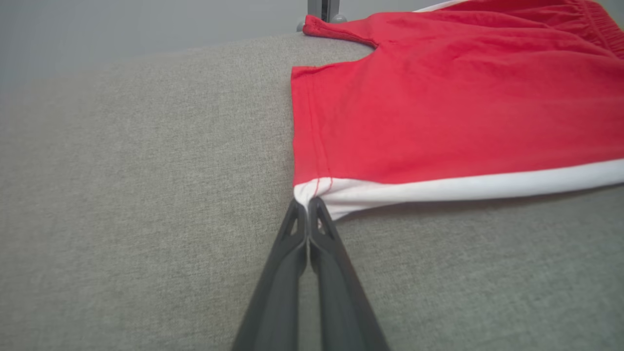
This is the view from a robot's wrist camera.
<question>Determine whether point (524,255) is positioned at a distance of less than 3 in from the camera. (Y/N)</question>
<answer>N</answer>
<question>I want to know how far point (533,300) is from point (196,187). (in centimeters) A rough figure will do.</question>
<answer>19 cm</answer>
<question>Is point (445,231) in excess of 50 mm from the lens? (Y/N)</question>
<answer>Y</answer>
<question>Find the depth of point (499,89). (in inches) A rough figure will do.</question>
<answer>7 in</answer>
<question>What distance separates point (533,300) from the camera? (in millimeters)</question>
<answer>110 mm</answer>
